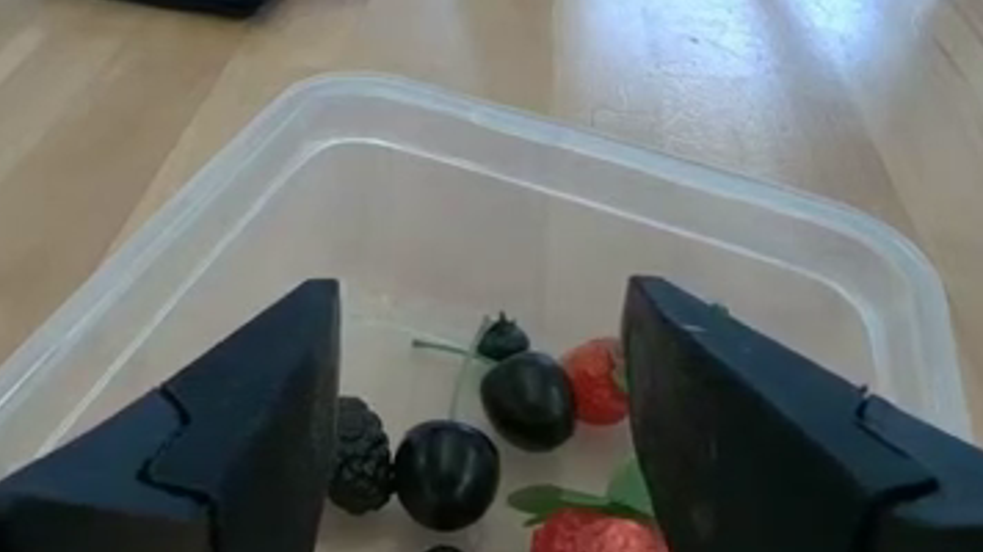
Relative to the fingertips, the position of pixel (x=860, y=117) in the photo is higher.
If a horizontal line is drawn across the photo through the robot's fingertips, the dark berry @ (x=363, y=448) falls below it.
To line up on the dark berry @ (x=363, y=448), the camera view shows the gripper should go down.
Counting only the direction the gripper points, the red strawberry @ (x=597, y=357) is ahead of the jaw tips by 12.5 cm.
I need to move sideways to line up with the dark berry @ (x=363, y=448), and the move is 2.1 cm to the left.
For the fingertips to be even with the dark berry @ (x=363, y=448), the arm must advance 9.2 cm.
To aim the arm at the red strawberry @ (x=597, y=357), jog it 4.4 cm to the right and 8.3 cm down.
